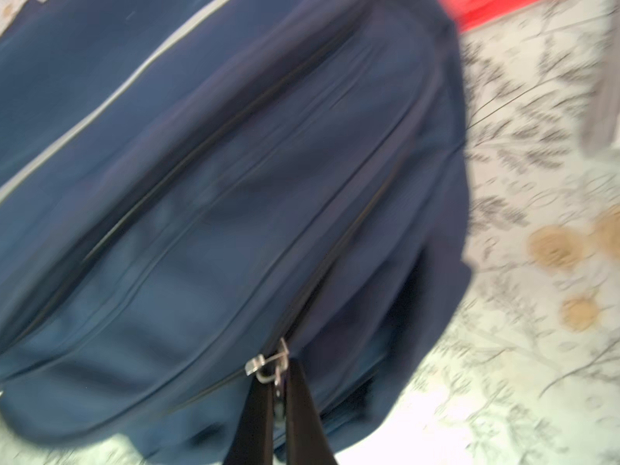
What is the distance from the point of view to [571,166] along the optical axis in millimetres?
192

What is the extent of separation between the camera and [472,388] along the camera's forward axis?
0.189 meters

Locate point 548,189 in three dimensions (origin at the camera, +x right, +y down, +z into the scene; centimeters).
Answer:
(15.7, -2.7, 19.3)

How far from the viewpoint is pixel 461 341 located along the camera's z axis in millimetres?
193

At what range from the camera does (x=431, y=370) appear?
0.636ft

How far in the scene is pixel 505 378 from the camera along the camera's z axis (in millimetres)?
187

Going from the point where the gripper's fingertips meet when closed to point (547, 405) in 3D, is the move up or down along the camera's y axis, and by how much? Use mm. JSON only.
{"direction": "down", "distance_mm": 52}

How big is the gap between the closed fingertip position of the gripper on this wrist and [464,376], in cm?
15.5

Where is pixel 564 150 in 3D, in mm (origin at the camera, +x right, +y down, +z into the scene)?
(168, -51, 193)

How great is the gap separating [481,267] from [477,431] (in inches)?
3.93

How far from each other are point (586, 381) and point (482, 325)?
58mm

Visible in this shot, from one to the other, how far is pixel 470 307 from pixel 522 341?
34 millimetres

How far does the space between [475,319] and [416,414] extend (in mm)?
73

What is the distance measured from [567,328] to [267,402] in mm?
205

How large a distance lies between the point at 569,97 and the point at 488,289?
0.438 ft

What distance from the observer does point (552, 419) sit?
181 millimetres

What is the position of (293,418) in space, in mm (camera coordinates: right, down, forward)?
(-4, 44, 67)

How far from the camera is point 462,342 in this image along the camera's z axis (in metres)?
0.192

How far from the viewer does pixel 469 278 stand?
0.188 m

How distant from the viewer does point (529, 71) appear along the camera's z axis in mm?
201

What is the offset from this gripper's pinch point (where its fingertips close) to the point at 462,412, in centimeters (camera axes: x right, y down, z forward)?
(11.2, 6.3, 9.4)
